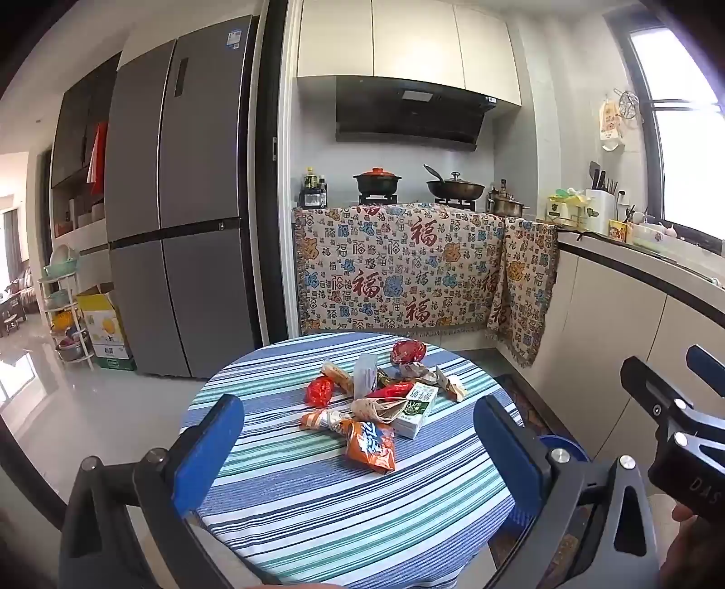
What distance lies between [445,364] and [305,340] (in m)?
0.388

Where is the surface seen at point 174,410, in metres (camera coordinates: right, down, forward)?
(-0.942, 0.520, 1.118)

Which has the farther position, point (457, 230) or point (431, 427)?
point (457, 230)

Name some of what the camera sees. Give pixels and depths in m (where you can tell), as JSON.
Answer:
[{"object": "clear cup", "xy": [364, 375]}, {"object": "green-white milk carton", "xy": [417, 410], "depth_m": 0.451}, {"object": "cloth-covered stove counter", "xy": [398, 267], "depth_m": 1.213}, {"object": "orange snack bag", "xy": [369, 446], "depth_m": 0.369}, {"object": "grey fridge", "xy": [176, 204], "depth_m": 1.003}, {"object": "round striped table", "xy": [294, 498], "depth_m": 0.321}]

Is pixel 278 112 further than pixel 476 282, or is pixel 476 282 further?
pixel 476 282

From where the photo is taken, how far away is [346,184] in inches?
64.72

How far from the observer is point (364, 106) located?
51.65 inches

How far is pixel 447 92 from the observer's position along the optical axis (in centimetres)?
114.6

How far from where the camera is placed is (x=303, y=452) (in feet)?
1.335

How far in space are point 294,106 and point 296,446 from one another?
4.612 ft

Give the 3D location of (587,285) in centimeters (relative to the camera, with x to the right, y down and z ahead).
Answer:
(82.7, -8.5, 74.3)

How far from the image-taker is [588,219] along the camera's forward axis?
3.324 feet

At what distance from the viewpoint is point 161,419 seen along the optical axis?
3.441 ft

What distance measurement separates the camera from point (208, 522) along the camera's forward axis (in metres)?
0.255

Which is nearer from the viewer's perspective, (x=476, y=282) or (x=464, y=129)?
(x=476, y=282)

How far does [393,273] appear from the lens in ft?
4.006

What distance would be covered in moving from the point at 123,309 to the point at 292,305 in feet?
3.464

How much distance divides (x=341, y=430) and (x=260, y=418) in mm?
164
